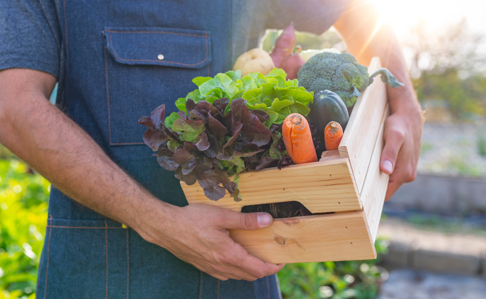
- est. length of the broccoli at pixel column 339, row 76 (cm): 17
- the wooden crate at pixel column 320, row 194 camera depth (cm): 58
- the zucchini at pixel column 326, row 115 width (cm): 6
